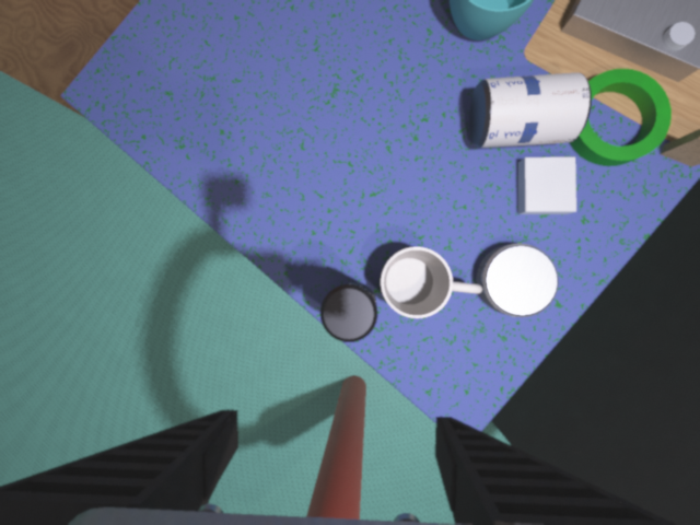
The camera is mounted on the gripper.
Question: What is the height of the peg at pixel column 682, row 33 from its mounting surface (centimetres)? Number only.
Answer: 1.1

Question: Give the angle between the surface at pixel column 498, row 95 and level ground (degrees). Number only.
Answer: 6

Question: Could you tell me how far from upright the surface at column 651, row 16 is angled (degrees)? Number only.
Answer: 90

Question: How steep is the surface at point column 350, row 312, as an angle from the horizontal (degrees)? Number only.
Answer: 0

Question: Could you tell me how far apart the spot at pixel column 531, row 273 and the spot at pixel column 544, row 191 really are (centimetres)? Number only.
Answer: 10.0

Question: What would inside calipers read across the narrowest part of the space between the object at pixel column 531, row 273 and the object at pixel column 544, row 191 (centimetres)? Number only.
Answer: 3.9

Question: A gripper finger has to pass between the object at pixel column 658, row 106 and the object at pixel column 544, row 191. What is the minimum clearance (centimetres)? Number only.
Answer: 1.7

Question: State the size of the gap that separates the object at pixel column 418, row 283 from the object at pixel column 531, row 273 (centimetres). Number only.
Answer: 0.8

